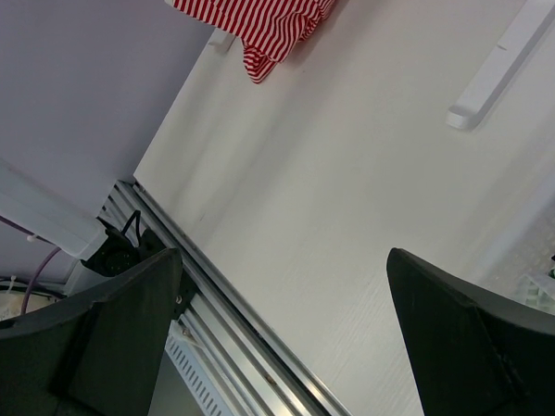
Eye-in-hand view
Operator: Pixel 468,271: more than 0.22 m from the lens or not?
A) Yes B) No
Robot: A) Yes
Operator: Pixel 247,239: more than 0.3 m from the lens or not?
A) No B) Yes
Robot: B) Yes
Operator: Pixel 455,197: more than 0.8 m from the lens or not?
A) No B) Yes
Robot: A) No
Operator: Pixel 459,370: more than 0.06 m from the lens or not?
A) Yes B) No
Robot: A) Yes
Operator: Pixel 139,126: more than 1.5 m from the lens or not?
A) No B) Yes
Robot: A) No
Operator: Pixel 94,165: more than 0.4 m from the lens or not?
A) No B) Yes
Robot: B) Yes
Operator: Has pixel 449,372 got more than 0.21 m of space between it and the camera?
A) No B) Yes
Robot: A) No
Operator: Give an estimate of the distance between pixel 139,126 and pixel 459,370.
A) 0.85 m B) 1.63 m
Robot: A) 0.85 m
